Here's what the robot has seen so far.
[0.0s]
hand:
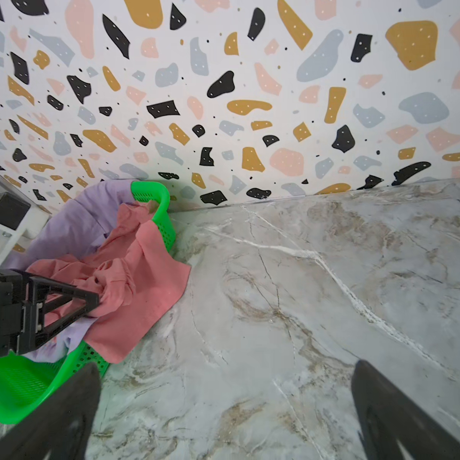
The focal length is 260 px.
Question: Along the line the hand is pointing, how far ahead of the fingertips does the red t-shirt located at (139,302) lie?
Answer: approximately 226 millimetres

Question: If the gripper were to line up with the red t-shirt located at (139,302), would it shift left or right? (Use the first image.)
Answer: left

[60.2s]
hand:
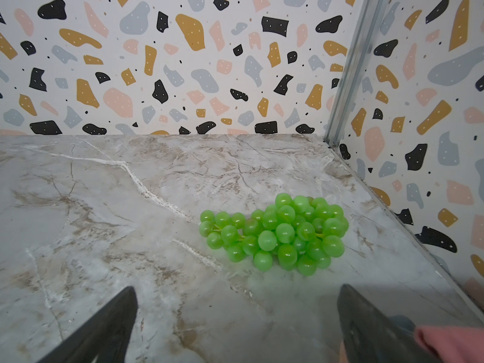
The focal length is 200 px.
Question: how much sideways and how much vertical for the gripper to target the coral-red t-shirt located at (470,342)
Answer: right 112 millimetres and down 21 millimetres

